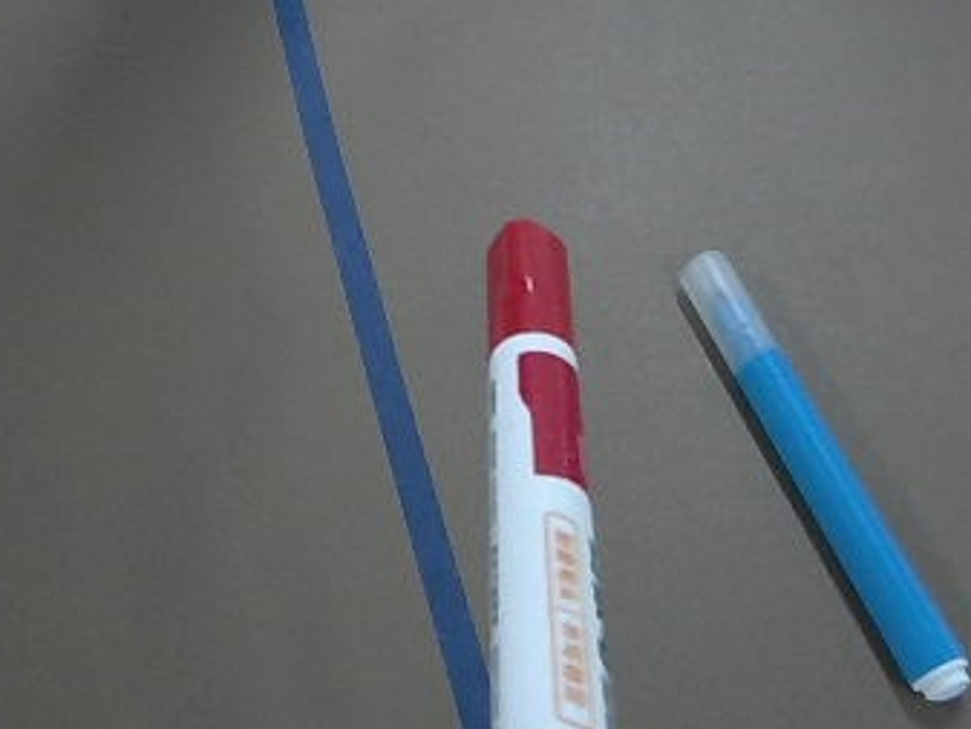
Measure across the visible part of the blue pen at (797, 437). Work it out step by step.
Real size: about 13.4 cm
Edge pixels: (692, 263), (955, 697)
Size in the image = sqrt((955 - 692)^2 + (697 - 263)^2) = 507 px
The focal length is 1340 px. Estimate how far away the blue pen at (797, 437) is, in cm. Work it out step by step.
Distance from the camera = focal length * real size / size in the image = 1340 * 13.4 / 507 = 35.4 cm
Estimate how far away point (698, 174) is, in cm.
41.8
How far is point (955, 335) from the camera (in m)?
0.386
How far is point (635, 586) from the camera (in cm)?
35.2
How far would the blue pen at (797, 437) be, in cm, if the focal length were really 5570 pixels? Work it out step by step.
Distance from the camera = focal length * real size / size in the image = 5570 * 13.4 / 507 = 147.2 cm
